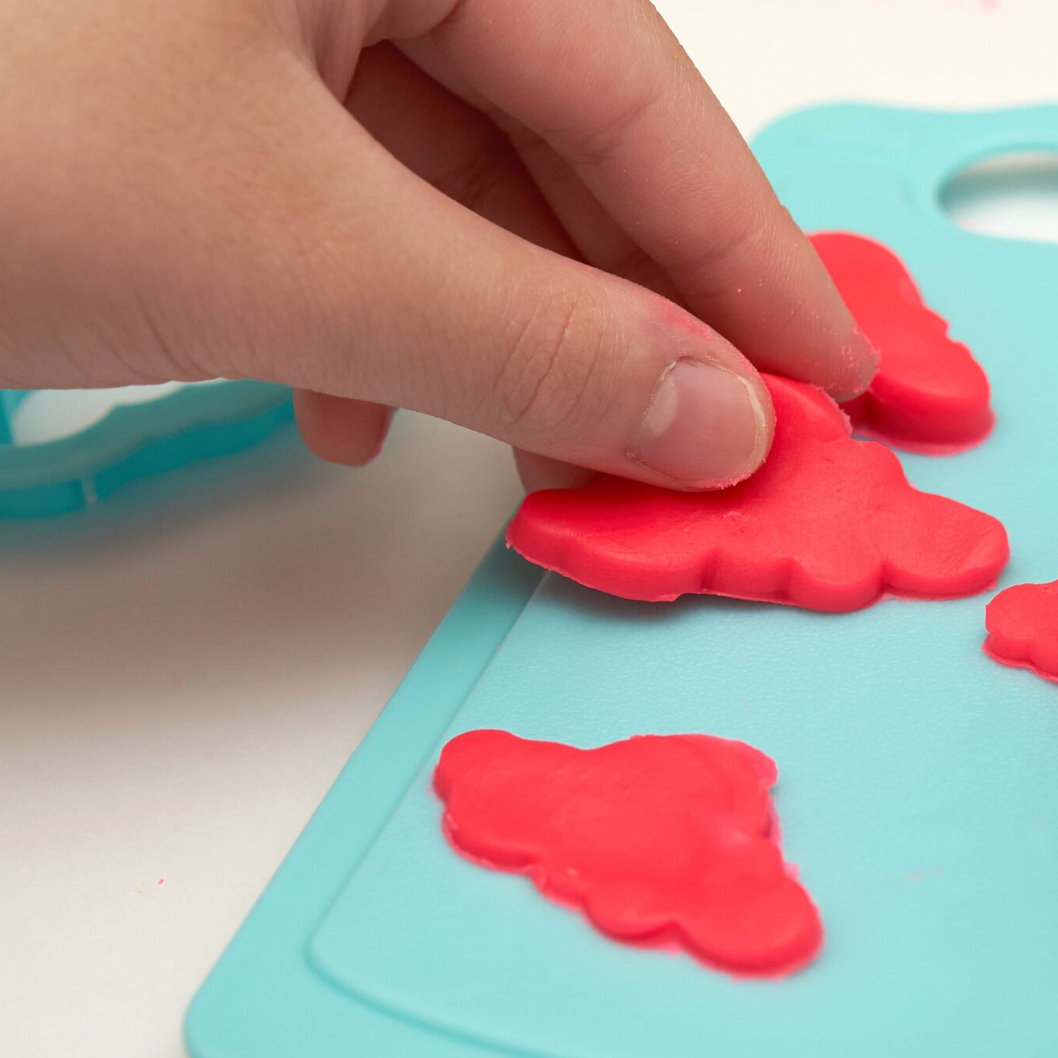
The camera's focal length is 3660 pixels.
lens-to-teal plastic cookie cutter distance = 43.6 centimeters
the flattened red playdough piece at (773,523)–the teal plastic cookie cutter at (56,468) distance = 8.8 centimeters
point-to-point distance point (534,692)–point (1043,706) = 5.5 centimeters
